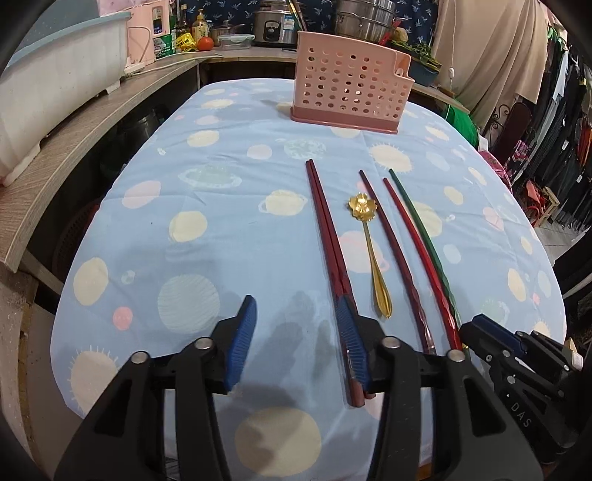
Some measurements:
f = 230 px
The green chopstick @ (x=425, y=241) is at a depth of 19.7 cm.
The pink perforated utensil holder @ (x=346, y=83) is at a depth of 26.5 cm.
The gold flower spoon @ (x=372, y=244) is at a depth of 19.0 cm.
